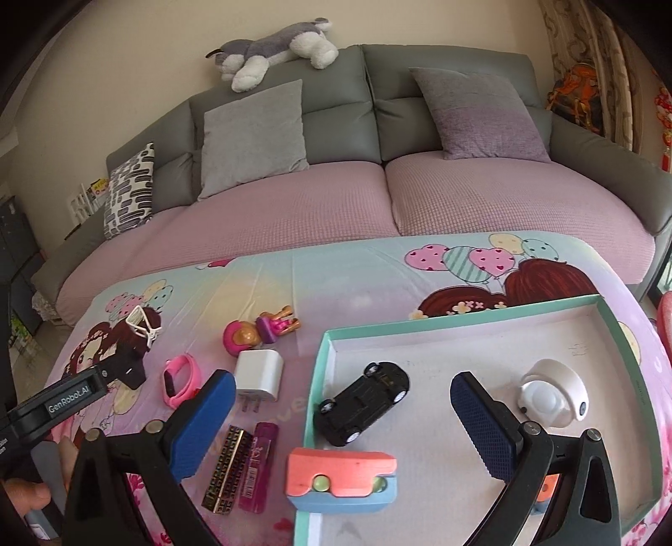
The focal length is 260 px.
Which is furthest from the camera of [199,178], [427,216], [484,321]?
[199,178]

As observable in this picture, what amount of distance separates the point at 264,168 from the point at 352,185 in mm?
328

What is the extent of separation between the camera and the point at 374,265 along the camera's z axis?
0.320 meters

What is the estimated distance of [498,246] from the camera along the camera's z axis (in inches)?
11.87

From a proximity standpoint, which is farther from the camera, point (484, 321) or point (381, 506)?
point (484, 321)

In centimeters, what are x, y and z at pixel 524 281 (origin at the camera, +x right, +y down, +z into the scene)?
(21.3, -1.8, 24.5)

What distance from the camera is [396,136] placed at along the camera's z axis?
75.2 centimetres

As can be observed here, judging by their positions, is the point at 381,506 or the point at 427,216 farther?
the point at 427,216

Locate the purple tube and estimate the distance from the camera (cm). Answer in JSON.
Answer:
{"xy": [257, 466], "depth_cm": 16.1}

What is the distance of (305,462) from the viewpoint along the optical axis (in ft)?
0.409

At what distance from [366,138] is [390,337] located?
819 mm

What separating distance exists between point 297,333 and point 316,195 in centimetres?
39.2

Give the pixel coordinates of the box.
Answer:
(576, 347)

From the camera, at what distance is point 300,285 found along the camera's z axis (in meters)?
0.316

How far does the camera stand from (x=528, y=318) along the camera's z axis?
192 mm

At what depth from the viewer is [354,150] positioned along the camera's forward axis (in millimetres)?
794

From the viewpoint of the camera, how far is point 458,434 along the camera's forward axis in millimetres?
156

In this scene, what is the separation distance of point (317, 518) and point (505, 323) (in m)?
0.220

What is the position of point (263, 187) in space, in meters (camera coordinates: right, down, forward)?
(-0.218, -0.311, 0.665)
